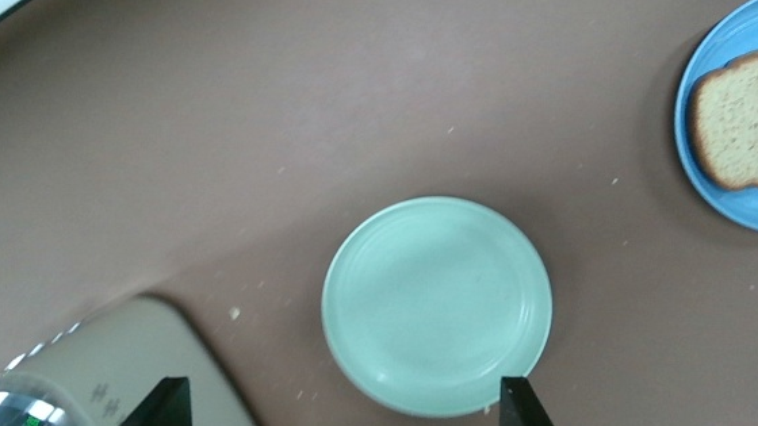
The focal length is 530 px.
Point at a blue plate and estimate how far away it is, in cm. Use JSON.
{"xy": [437, 291], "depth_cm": 47.2}
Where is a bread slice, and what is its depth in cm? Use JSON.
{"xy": [750, 103], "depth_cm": 41.3}
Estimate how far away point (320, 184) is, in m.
0.475
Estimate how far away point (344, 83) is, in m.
0.461
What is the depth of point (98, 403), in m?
0.349
